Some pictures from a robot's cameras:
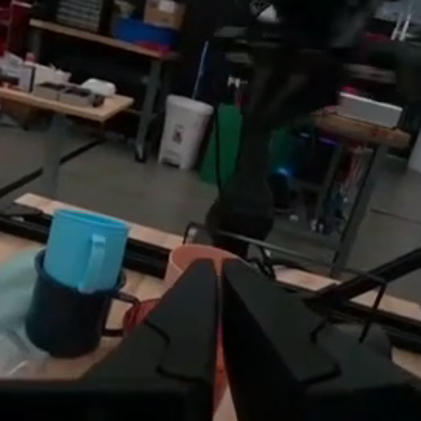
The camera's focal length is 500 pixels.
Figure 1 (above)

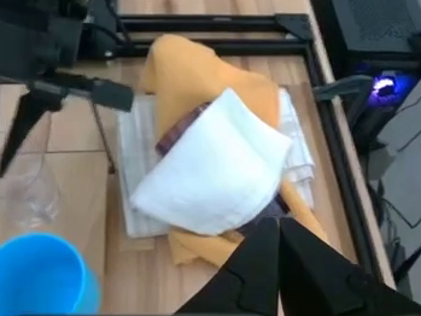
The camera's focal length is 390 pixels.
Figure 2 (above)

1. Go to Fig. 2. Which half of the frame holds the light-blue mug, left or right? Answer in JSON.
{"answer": "left"}
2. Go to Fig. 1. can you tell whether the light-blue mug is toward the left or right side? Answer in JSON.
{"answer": "left"}
